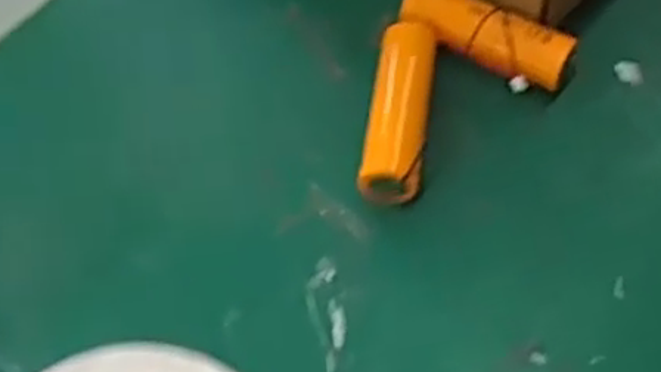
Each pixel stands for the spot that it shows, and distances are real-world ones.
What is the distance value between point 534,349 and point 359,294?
64 millimetres

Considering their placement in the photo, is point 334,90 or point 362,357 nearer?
point 362,357

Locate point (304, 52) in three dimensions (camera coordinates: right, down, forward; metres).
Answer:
(-0.011, -0.057, 0.413)

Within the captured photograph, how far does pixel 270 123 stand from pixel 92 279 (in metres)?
0.092

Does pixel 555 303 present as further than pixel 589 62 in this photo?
No

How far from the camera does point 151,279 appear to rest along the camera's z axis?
0.358 m

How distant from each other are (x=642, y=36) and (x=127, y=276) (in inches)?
9.08

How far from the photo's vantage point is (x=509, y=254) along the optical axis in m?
0.351

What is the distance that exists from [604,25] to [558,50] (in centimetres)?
4.5

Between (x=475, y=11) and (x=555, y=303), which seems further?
(x=475, y=11)

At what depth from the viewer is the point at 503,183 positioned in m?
0.365

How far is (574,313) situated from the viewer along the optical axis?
1.106ft

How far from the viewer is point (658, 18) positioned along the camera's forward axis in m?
0.409

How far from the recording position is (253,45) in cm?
41.8

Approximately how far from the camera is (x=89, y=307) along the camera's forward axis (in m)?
0.354

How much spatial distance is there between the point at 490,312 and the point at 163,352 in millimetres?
111

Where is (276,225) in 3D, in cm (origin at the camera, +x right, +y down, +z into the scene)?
(-2.0, 1.4, 36.5)

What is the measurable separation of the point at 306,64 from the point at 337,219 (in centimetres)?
8.0

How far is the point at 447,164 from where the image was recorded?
1.215 feet

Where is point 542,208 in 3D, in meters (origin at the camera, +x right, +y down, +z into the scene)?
(0.079, 0.009, 0.359)

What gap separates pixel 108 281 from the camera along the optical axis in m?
0.359
